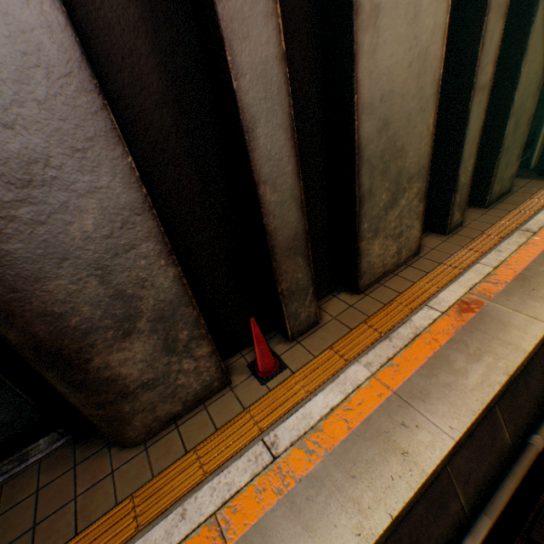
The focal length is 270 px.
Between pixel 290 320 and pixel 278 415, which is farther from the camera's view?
pixel 290 320

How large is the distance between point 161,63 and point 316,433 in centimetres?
350

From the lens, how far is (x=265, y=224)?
2736 mm

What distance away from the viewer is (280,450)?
8.56 feet

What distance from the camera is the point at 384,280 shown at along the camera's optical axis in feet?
14.4

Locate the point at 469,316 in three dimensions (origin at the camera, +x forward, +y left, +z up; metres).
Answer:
(3.50, -2.54, -0.57)

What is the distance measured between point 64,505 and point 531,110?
29.6 feet

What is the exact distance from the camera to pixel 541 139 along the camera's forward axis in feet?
21.3

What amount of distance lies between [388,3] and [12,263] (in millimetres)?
3835

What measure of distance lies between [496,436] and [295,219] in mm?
3330

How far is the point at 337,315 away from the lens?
3939 mm

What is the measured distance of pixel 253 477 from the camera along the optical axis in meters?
2.48

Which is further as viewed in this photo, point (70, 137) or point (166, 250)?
point (166, 250)

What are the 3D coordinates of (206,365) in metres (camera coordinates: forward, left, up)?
(3.01, 0.72, -1.04)

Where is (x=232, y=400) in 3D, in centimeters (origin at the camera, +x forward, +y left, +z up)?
(314, 46, -149)

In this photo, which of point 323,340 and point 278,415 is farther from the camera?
point 323,340

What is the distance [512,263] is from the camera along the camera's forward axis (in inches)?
164

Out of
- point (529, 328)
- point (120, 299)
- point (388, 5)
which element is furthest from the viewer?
point (529, 328)

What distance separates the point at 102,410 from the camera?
2541 mm

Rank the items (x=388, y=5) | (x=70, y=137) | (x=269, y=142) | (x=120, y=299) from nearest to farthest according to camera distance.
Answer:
(x=70, y=137), (x=120, y=299), (x=269, y=142), (x=388, y=5)

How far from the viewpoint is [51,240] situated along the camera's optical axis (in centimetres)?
182

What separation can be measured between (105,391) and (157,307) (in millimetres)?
901

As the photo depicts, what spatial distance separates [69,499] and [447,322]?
14.9 ft
